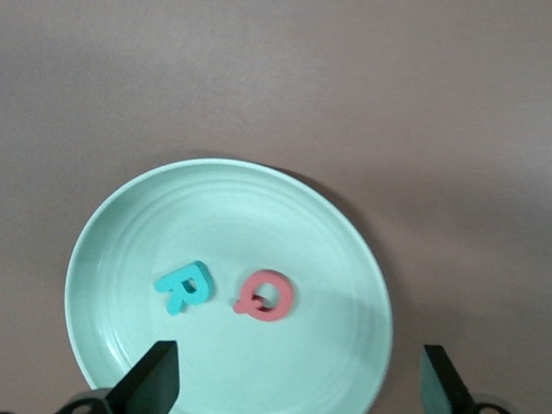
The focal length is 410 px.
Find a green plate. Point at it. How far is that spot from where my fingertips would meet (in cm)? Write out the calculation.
Where the fingertips would meet: at (300, 364), depth ≈ 16.4 cm
Green plate: at (333, 226), depth ≈ 23.9 cm
Ahead = object depth − fingertip depth = 23.9 − 16.4 = 7.5 cm
Right of the fingertips ≈ 1.4 cm
Down from the fingertips ≈ -5.2 cm
Distance = √(ahead² + right² + down²) = √(7.5² + 1.4² + (-5.2)²) = 9.2 cm
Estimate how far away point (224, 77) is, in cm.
24.5
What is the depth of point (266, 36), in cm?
23.9
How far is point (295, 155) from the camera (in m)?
0.250
